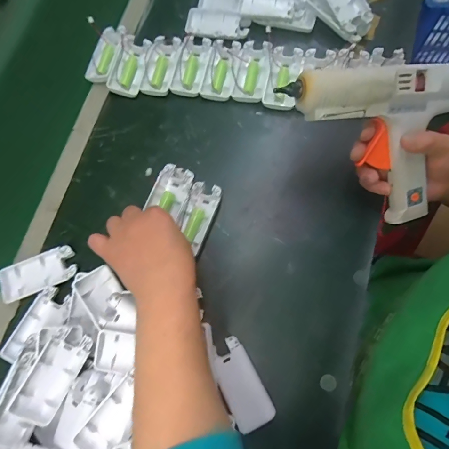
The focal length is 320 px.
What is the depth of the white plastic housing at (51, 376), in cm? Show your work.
Endpoints: (80, 326), (27, 420)
Physical span ≈ 11.7 cm
Span in the image = √((80 - 27)² + (420 - 326)²) = 108 px
Distance from the camera = focal length × physical span / span in the image = 320 × 11.7 / 108 = 34.7 cm
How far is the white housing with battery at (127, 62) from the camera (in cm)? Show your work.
Endpoints: (134, 35), (116, 94)
Physical span ≈ 9.1 cm
Span in the image = √((134 - 116)² + (94 - 35)²) = 62 px
Distance from the camera = focal length × physical span / span in the image = 320 × 9.1 / 62 = 47.0 cm
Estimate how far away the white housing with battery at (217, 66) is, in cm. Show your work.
Endpoints: (222, 40), (206, 99)
Physical span ≈ 8.8 cm
Span in the image = √((222 - 206)² + (99 - 40)²) = 61 px
Distance from the camera = focal length × physical span / span in the image = 320 × 8.8 / 61 = 46.2 cm
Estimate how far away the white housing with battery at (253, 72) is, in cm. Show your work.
Endpoints: (251, 41), (248, 102)
Physical span ≈ 8.7 cm
Span in the image = √((251 - 248)² + (102 - 41)²) = 61 px
Distance from the camera = focal length × physical span / span in the image = 320 × 8.7 / 61 = 45.6 cm
